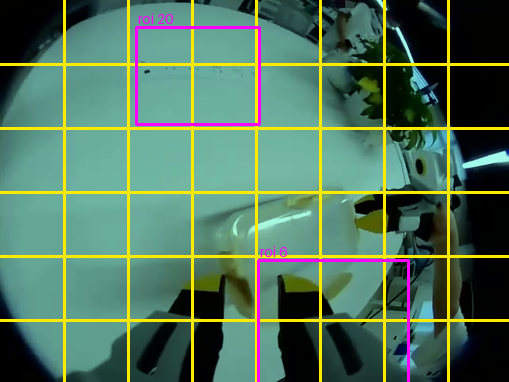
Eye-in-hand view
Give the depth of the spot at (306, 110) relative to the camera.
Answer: Roughly 327 millimetres.
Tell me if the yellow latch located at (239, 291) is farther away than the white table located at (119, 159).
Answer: No.
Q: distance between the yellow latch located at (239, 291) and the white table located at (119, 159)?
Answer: Roughly 187 millimetres.
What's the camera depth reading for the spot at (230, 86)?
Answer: Roughly 243 millimetres.
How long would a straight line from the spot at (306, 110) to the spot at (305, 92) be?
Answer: Roughly 79 millimetres.
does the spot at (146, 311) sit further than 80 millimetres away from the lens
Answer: Yes.
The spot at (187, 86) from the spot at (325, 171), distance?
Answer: Roughly 288 millimetres.
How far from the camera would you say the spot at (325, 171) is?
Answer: Roughly 304 millimetres.
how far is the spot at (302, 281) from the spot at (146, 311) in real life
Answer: Roughly 168 millimetres.
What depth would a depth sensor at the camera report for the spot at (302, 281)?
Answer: Roughly 93 millimetres.
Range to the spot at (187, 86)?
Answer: Roughly 205 millimetres.
